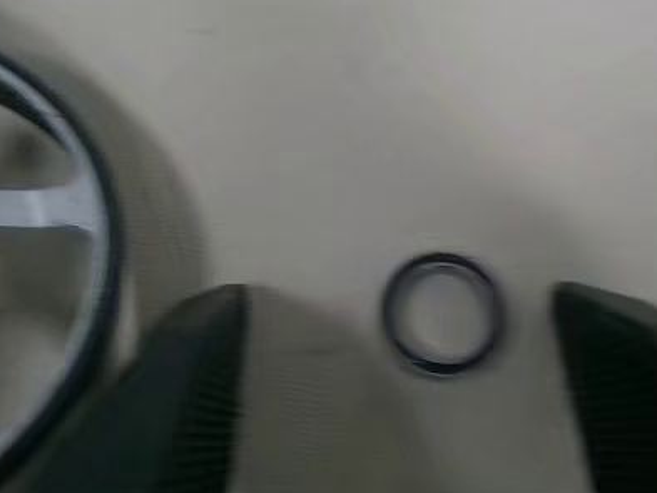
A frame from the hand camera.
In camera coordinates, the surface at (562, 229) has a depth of 10.8 cm.
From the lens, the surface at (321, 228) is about 10.8 cm away.
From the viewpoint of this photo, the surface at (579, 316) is 9.3 cm away.
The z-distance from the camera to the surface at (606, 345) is 8.6 cm.
